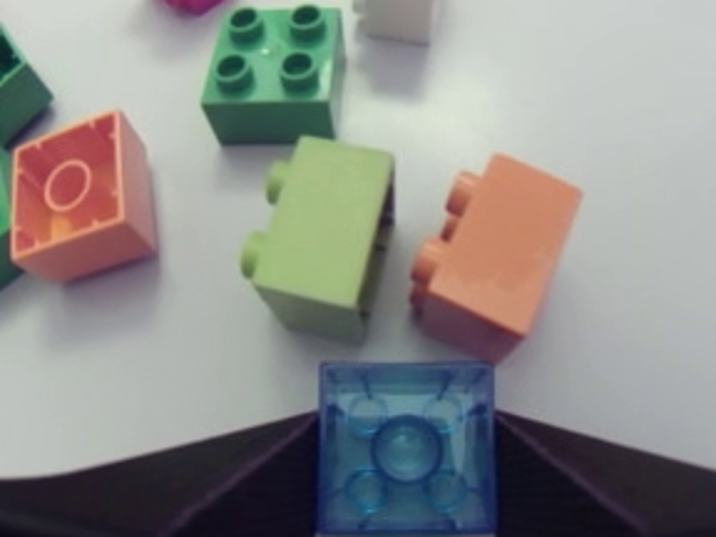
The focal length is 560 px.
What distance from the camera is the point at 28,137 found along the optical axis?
0.15 meters

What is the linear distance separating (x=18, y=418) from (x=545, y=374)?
131mm

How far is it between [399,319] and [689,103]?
4.30 inches

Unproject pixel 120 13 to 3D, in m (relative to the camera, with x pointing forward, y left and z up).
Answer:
(0.167, 0.082, 0.086)

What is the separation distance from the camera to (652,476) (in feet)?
0.19

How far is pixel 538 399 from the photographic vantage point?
118mm

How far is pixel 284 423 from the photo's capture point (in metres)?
0.09

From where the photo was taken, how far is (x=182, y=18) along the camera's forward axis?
0.534ft

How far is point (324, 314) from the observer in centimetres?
10.5

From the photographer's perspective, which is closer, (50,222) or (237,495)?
(237,495)

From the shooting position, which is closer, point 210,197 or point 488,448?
point 488,448

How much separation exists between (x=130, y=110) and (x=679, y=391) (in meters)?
0.17

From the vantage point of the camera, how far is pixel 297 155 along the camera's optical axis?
0.11 m

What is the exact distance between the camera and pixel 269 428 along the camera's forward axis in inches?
3.58

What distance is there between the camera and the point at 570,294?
0.13 metres

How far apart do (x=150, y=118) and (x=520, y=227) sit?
109 mm

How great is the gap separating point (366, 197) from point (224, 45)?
0.210 feet

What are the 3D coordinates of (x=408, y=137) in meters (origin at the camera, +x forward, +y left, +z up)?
(0.142, -0.013, 0.034)

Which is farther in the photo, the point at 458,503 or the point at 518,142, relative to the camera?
the point at 518,142

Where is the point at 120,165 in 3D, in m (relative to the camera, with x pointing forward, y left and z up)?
(0.118, 0.054, 0.023)

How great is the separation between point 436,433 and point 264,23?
107 millimetres

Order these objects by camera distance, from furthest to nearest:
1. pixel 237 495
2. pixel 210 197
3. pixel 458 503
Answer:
pixel 210 197, pixel 458 503, pixel 237 495

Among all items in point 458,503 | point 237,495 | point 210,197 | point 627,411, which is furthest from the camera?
point 210,197
